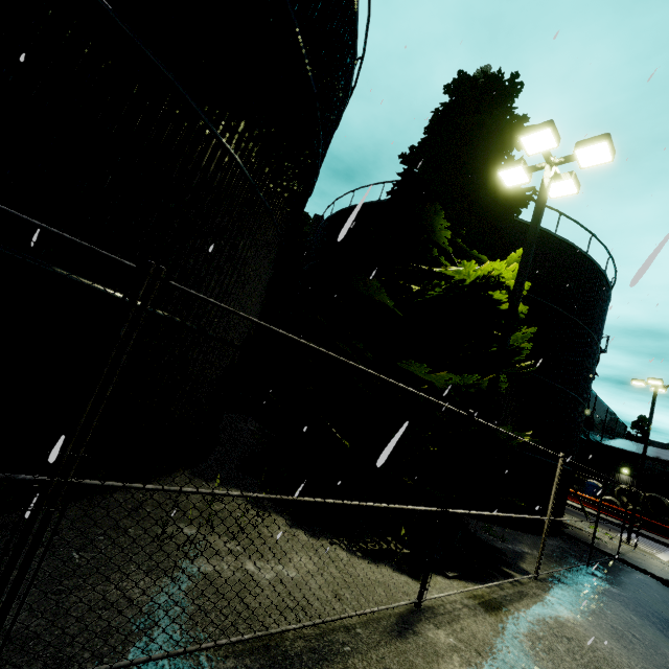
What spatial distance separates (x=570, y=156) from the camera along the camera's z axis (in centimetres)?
816

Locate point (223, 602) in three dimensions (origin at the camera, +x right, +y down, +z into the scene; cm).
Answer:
(-129, 311, 388)

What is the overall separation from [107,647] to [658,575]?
63.4 ft

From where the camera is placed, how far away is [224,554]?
4816mm

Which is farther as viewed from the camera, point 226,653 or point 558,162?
point 558,162

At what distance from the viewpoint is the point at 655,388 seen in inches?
841

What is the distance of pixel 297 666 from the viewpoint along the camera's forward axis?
3.38m

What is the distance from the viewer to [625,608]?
8.62 meters

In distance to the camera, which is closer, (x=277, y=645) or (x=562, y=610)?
(x=277, y=645)

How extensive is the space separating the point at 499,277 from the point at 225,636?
28.0ft

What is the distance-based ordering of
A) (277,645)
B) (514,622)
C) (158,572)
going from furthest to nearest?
1. (514,622)
2. (158,572)
3. (277,645)

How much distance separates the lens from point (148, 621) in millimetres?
3291

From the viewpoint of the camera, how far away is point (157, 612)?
11.3 feet

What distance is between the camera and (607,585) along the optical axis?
9961 mm

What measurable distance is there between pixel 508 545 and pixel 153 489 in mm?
11833

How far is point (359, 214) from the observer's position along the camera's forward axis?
1712 centimetres

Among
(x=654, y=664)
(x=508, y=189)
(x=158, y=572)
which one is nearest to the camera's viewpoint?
(x=158, y=572)

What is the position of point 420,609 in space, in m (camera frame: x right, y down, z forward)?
(1.33, 4.26, 5.18)

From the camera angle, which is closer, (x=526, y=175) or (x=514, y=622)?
(x=514, y=622)

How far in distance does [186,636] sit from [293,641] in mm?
1152

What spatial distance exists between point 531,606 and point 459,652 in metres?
3.38

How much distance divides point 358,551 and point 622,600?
8.40 m

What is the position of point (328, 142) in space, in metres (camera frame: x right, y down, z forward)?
(-0.19, -6.18, 10.77)
